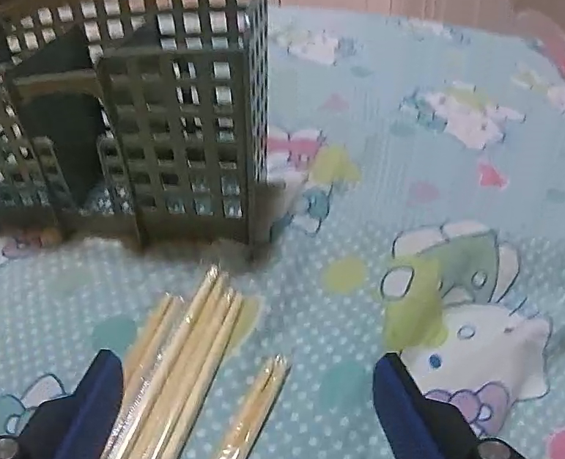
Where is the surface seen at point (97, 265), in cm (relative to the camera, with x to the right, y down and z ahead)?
(-9.5, 1.8, 21.8)

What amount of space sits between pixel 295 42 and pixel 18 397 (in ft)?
1.380

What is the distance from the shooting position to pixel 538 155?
0.999 ft

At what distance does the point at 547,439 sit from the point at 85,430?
172mm

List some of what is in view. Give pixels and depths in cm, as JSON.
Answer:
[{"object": "table", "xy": [508, 222], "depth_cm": 24.4}]

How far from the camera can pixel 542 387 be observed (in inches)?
6.55

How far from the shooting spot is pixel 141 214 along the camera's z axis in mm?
221

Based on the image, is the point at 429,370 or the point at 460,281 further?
the point at 460,281

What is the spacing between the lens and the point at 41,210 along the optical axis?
22.7 cm

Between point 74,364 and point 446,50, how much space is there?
0.478m

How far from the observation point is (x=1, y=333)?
0.183 metres

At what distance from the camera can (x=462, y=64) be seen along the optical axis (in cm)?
43.3

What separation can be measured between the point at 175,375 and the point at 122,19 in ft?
0.613

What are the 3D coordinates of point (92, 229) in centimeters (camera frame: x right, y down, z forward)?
(-10.4, -0.1, 23.3)

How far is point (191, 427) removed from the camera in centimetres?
15.8

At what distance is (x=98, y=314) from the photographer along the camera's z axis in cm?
19.4

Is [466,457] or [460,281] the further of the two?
[460,281]

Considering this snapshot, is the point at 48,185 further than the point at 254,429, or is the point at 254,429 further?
the point at 48,185
